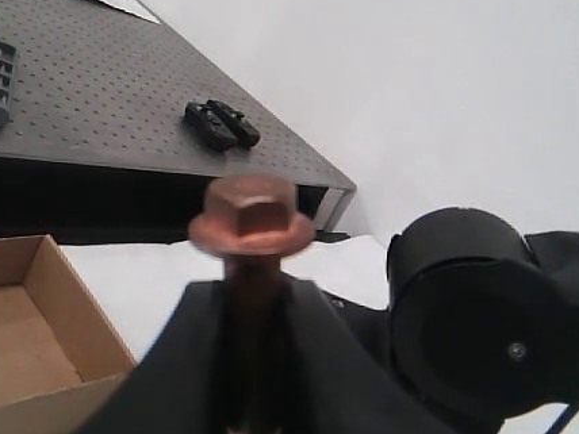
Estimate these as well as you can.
1. Depth comparison between point (x=142, y=371) and point (x=494, y=0): which is farther?
point (x=494, y=0)
2. Find the distance between point (x=263, y=100) and the camera. (Unit: inches)
44.0
3. What's the depth of point (x=363, y=285) in this frame (inches)?
32.9
4. What's the depth of point (x=192, y=62) in this frame (inches)?
44.7
5. Work out how far point (x=119, y=122) is from the camera's viewpoint. (Unit: inches)
29.7
6. How much is the distance from point (x=363, y=285) to point (x=119, y=122) (inches)?
13.9
